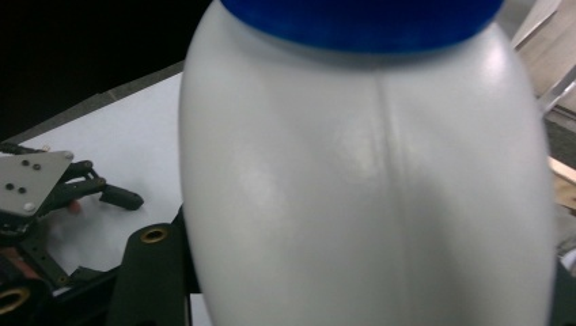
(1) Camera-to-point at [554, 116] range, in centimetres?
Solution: 131.5 centimeters.
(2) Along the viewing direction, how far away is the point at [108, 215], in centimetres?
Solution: 33.3 centimeters.
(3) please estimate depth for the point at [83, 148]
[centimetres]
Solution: 39.2 centimeters.
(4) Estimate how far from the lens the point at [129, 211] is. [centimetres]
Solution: 33.5 centimeters.
